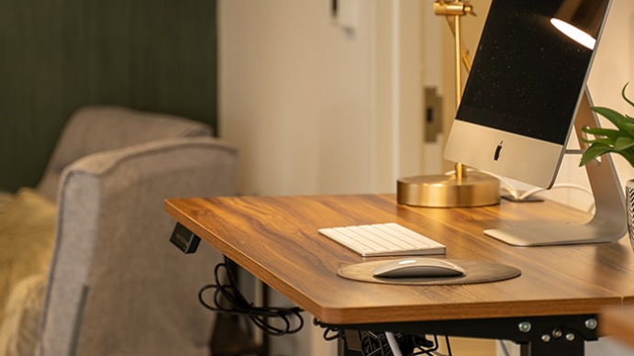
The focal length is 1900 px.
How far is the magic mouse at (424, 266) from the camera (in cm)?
233.7
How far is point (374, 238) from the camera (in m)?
2.570
